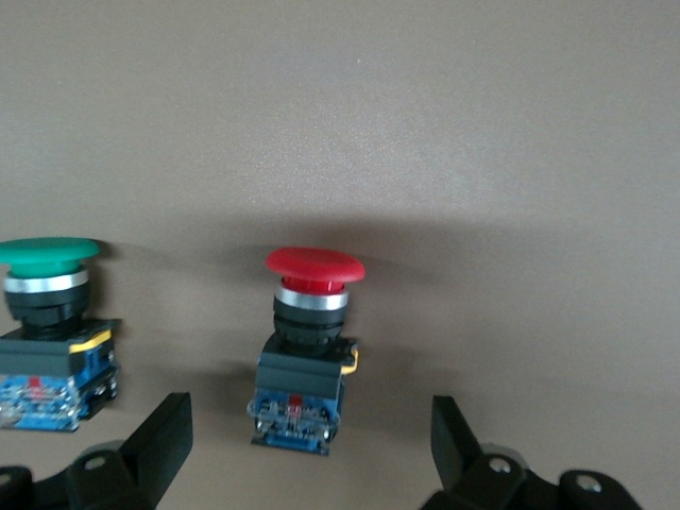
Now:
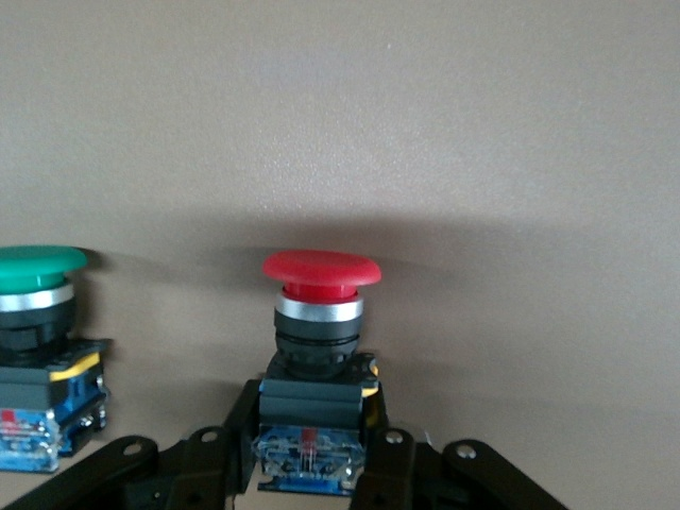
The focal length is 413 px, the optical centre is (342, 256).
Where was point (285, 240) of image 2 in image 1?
[271, 231]
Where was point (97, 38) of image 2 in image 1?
[104, 55]
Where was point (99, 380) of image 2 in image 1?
[110, 355]
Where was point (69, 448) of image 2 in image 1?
[86, 412]
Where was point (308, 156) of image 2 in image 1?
[290, 157]
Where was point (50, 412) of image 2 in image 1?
[71, 379]
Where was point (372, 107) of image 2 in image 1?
[345, 114]
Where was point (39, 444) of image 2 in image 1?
[62, 407]
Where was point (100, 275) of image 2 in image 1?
[110, 263]
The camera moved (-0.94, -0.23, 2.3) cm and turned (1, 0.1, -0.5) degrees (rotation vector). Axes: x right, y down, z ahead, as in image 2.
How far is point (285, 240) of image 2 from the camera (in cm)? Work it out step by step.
Same point in image 1: (271, 231)
Lens distortion: small
Without the rotation = (271, 231) rotated by (-1, -0.1, 0.5) degrees = (271, 238)
Shift in x = 271 - 285 = -14 px
Pixels from centre = 271 - 342 = -71 px
Depth = (focal length * move right - pixels from centre * move ahead) / shift = (413 * (-0.94) - (-71) * 2.3) / (-14) = (-388.22 - (-163.3)) / (-14) = -224.92 / (-14) = 16.1 cm
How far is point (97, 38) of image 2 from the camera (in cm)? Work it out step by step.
Same point in image 1: (104, 55)
Lens distortion: small
Without the rotation = (104, 55) rotated by (-1, -0.1, 0.5) degrees = (107, 62)
Shift in y = 62 - 38 = 24 px
Pixels from centre = 62 - 256 = -194 px
Depth = (focal length * move down - pixels from centre * move ahead) / shift = (413 * (-0.23) - (-194) * 2.3) / 24 = (-94.99 - (-446.2)) / 24 = 351.21 / 24 = 14.6 cm
